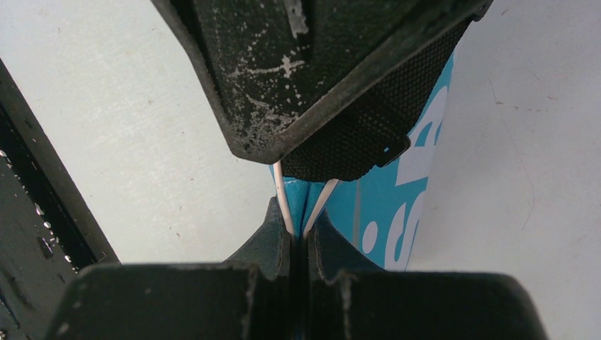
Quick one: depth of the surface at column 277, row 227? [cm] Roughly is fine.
The camera is separated from the surface at column 277, row 227 by 10 centimetres.
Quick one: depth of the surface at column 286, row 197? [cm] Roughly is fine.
The camera is separated from the surface at column 286, row 197 by 10 centimetres.
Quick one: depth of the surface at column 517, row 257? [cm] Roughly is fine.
The camera is separated from the surface at column 517, row 257 by 33 centimetres.
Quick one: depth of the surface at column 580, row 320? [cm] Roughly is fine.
The camera is separated from the surface at column 580, row 320 by 35 centimetres.
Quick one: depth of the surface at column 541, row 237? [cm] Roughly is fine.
The camera is separated from the surface at column 541, row 237 by 33 centimetres.
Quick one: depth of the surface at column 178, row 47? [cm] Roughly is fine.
The camera is separated from the surface at column 178, row 47 by 26 centimetres.
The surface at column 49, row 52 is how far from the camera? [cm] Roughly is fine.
The surface at column 49, row 52 sits 25 centimetres from the camera.
